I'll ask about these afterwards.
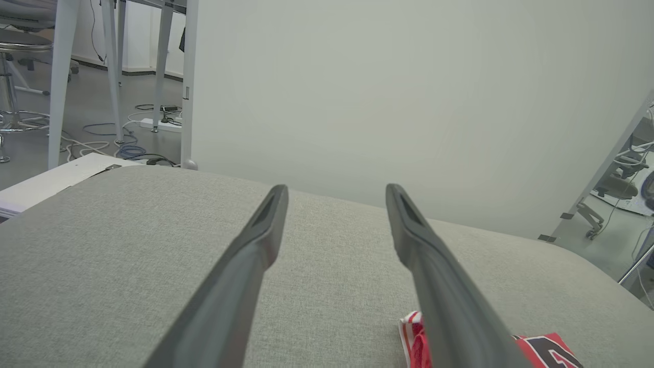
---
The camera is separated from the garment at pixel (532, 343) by 259 millimeters.
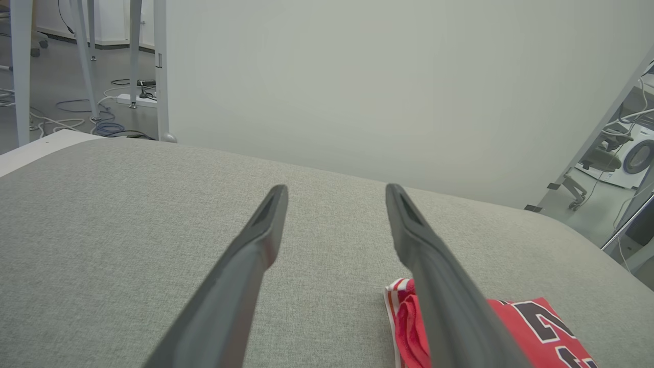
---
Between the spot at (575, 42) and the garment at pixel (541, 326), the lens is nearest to the garment at pixel (541, 326).
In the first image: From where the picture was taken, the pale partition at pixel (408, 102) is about 645 millimeters away.
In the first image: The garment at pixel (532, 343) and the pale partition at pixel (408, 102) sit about 536 millimeters from each other.
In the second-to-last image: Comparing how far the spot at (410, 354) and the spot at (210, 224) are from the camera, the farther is the spot at (210, 224).
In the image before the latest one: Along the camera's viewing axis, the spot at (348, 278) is 313 millimeters out.
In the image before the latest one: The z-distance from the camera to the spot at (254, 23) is 592 millimeters.
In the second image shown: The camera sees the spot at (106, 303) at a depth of 192 millimeters.
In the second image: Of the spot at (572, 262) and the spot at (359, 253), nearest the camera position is the spot at (359, 253).
